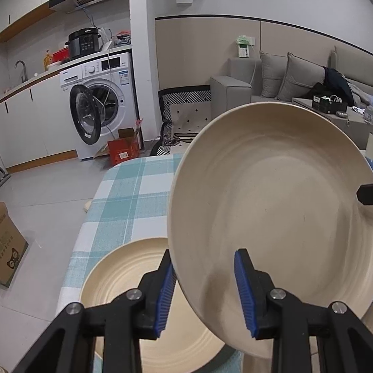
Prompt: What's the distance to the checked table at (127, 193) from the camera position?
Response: 44.9cm.

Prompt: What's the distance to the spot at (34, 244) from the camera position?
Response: 93.8cm.

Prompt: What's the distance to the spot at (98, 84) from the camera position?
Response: 136.5cm.

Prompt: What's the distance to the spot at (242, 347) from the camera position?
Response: 9.2cm.

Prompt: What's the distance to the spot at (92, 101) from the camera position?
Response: 118.4cm.

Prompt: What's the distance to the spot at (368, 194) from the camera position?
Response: 12.5cm.

